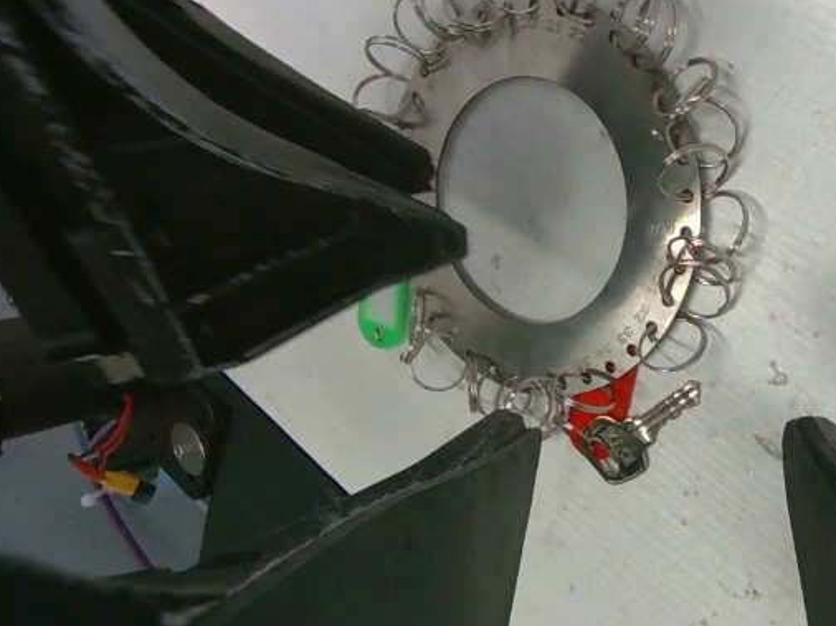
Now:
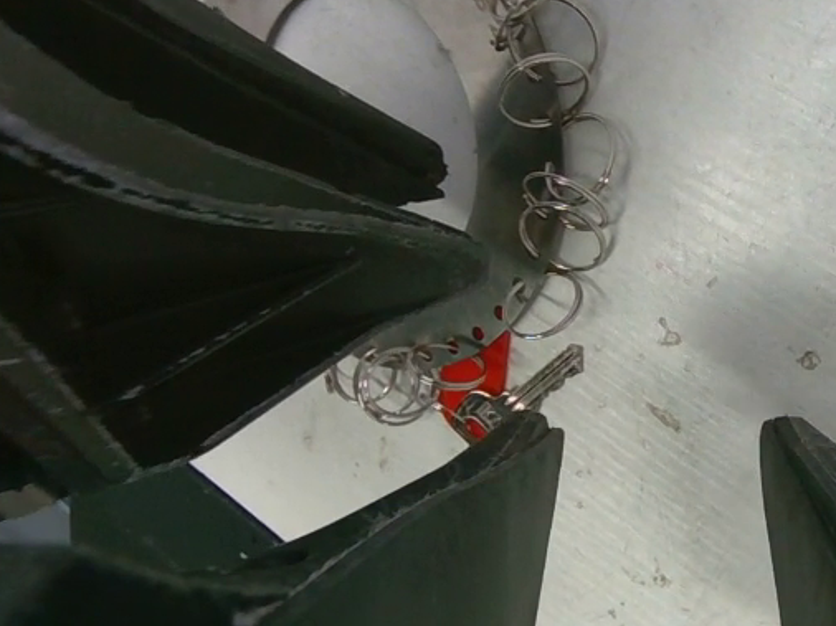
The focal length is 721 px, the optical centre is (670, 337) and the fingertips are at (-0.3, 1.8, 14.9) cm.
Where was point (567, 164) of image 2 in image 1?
[704, 231]
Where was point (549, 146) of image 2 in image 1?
[690, 215]
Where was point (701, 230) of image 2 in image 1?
[813, 290]
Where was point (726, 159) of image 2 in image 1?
out of view
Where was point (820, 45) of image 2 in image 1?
out of view
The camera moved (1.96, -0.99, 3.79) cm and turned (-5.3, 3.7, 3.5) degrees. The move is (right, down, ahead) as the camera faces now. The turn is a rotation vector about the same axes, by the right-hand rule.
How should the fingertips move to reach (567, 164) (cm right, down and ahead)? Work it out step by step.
Match in image 1: (704, 231)
Lens distortion: small
Without the rotation = (704, 231) rotated by (5.3, -3.7, -3.5) degrees = (649, 161)
Parallax in x = 649 - 567 = 82 px
Pixels from centre = 649 - 670 = -21 px
Depth = (focal length * move right - pixels from centre * move ahead) / parallax = (721 * 1.96 - (-21) * 3.79) / 82 = (1413.16 - (-79.59)) / 82 = 1492.75 / 82 = 18.2 cm
Right of the camera = (x - centre x) * depth / focal length = (567 - 670) * 18.2 / 721 = -2.6 cm
Down from the camera = (y - centre y) * depth / focal length = (164 - 337) * 18.2 / 721 = -4.4 cm
From the fingertips = (right, down, depth) - fingertips = (-2.6, -4.4, 18.2) - (-0.3, 1.8, 14.9) = (-2.3, -6.2, 3.3) cm
Between the fingers? no
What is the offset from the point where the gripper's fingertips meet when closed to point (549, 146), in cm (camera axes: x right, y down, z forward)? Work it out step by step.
Match in image 1: (690, 215)
Lens distortion: small
Without the rotation = (690, 215) rotated by (5.3, -3.7, -3.5) degrees = (634, 145)
Parallax in x = 634 - 549 = 85 px
Pixels from centre = 634 - 670 = -36 px
Depth = (focal length * move right - pixels from centre * move ahead) / parallax = (721 * 1.96 - (-36) * 3.79) / 85 = (1413.16 - (-136.44)) / 85 = 1549.6 / 85 = 18.2 cm
Right of the camera = (x - centre x) * depth / focal length = (549 - 670) * 18.2 / 721 = -3.1 cm
Down from the camera = (y - centre y) * depth / focal length = (146 - 337) * 18.2 / 721 = -4.8 cm
From the fingertips = (right, down, depth) - fingertips = (-3.1, -4.8, 18.2) - (-0.3, 1.8, 14.9) = (-2.8, -6.6, 3.3) cm
Between the fingers? no
